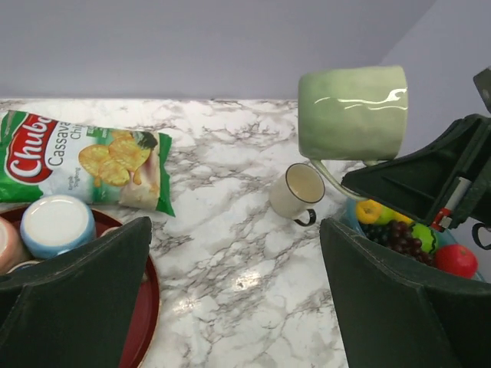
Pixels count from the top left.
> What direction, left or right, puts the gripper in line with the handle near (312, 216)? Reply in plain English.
Easy: right.
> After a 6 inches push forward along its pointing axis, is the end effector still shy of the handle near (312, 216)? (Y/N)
Y
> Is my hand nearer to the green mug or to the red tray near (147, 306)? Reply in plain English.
That's the green mug.
